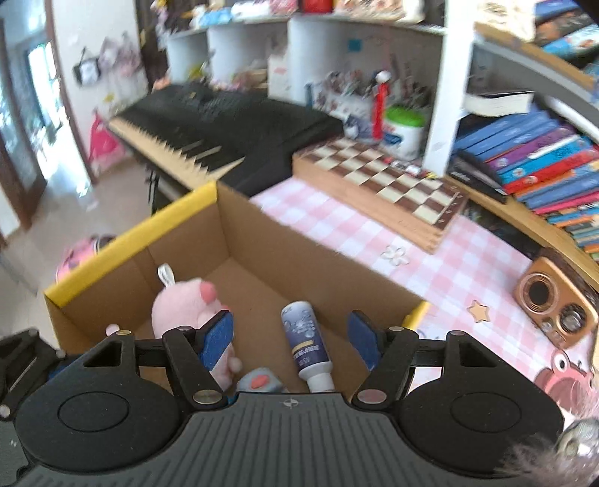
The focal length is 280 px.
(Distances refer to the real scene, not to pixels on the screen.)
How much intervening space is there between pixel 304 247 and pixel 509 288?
32.2 centimetres

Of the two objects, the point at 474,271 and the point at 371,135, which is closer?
the point at 474,271

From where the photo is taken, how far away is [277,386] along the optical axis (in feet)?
0.701

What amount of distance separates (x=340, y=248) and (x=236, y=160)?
28.3 cm

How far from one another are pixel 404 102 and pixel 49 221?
2571 mm

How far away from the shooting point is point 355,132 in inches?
23.55

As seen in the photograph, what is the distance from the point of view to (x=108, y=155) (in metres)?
1.890

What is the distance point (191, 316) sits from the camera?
22.3cm

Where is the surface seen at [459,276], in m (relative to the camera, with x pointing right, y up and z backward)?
(0.234, -0.038, -0.333)

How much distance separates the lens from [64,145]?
1.731 meters

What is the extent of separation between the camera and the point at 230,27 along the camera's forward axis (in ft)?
2.427

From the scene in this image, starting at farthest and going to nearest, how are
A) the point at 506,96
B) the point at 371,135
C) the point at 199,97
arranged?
1. the point at 199,97
2. the point at 371,135
3. the point at 506,96

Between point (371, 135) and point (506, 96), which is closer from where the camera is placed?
point (506, 96)

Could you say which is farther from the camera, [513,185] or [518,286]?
[513,185]

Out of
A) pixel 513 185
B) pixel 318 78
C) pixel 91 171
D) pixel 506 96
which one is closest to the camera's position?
pixel 506 96

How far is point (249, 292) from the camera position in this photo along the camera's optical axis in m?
0.324

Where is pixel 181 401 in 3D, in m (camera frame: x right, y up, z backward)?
(-0.026, -0.037, -0.057)

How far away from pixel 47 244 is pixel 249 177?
2.051 metres

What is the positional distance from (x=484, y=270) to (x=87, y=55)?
2.592 meters

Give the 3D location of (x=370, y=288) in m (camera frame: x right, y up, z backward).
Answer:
(0.061, -0.029, -0.202)

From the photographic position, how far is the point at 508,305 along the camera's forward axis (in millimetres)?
290

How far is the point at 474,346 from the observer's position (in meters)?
0.071

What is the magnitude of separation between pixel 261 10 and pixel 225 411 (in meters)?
0.859
